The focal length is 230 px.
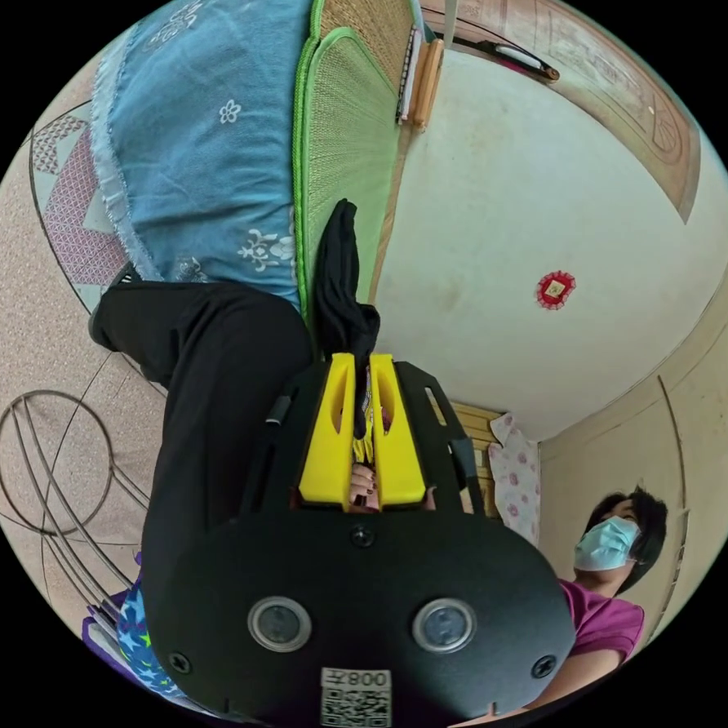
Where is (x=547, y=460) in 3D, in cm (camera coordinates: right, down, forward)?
(263.4, 139.1, 248.7)

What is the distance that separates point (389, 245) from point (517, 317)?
996mm

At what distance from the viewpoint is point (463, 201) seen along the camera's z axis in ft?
3.051

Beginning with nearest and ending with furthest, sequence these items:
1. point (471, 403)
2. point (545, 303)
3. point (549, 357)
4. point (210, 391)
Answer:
point (210, 391), point (545, 303), point (549, 357), point (471, 403)

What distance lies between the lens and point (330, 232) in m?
0.295

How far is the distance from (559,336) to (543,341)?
14.2cm

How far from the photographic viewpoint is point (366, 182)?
0.445 m

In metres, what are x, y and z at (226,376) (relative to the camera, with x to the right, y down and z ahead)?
(-0.131, 0.012, 0.196)

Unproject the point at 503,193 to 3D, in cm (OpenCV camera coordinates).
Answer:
(70.3, -84.9, 82.7)

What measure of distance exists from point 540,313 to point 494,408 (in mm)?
1307

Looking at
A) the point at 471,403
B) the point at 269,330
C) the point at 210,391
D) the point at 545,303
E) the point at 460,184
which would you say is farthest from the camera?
the point at 471,403

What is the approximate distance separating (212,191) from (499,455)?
2.576 metres

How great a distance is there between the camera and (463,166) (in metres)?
0.787

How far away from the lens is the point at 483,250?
3.613ft

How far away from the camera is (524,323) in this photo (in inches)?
54.60

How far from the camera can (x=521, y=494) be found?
5.566ft

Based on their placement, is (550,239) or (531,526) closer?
(550,239)

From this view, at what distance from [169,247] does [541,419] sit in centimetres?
326.6

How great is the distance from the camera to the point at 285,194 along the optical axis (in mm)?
191

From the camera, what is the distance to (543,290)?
1.156 meters

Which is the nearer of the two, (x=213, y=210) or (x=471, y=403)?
(x=213, y=210)

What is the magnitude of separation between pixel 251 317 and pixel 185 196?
0.172m

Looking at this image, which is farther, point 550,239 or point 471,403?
point 471,403
